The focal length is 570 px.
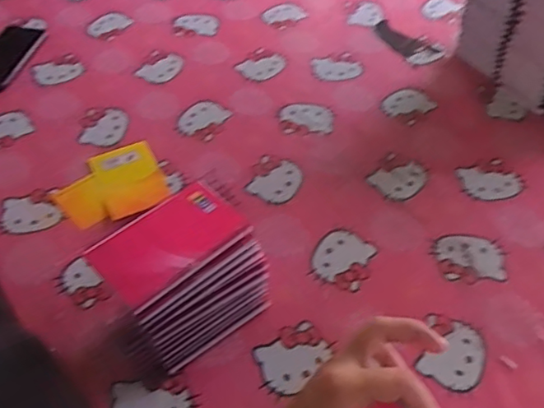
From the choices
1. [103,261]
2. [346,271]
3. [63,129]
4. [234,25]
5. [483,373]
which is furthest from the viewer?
[234,25]

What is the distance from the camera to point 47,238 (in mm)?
732

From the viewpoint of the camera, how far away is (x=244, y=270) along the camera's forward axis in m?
0.554

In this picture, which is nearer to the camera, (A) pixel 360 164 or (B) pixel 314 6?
(A) pixel 360 164

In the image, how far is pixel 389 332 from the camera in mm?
362

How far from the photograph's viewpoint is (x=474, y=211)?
0.726 meters

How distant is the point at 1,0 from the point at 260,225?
2.517 ft

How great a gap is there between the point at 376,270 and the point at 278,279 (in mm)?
117

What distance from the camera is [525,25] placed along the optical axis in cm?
80.7

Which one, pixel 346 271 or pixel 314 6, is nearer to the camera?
pixel 346 271

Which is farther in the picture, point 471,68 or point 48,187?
point 471,68

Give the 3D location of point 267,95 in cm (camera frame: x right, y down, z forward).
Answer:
(-0.8, -17.1, 90.2)

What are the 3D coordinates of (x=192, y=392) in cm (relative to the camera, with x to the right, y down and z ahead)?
(-8.1, 19.2, 58.4)

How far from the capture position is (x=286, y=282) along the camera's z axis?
66.9 cm

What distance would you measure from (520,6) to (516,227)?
0.331m

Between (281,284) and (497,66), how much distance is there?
1.668 feet

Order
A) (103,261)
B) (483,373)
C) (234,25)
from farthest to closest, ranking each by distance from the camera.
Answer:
1. (234,25)
2. (483,373)
3. (103,261)

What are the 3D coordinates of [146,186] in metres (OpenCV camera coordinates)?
(-0.167, -0.024, 0.770)

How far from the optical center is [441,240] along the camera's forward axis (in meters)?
0.696

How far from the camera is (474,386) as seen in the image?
1.900 feet

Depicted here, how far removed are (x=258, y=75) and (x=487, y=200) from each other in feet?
1.381

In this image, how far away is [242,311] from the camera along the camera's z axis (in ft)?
2.008

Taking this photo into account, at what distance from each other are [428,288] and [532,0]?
0.443 meters
